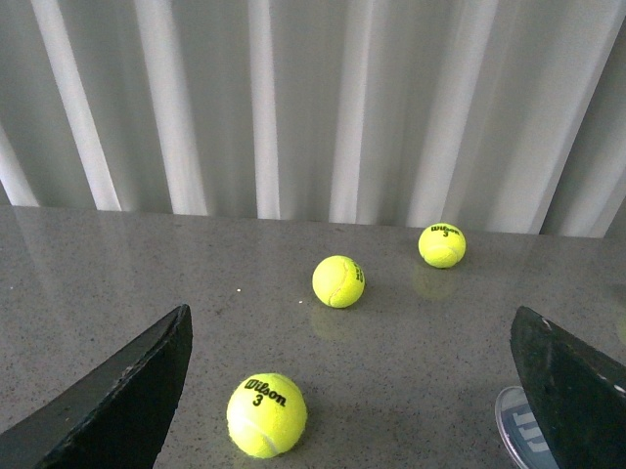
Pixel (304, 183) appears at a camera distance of 694 millimetres.
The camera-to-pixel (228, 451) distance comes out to 342 millimetres.
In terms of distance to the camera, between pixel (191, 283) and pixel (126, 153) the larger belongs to pixel (126, 153).
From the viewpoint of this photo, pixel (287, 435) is 316 millimetres away.
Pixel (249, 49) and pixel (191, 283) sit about 347 millimetres from each other.
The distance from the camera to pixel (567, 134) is 604 millimetres.
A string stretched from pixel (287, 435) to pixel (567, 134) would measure 603 millimetres.
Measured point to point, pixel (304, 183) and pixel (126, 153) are 313 millimetres apart.
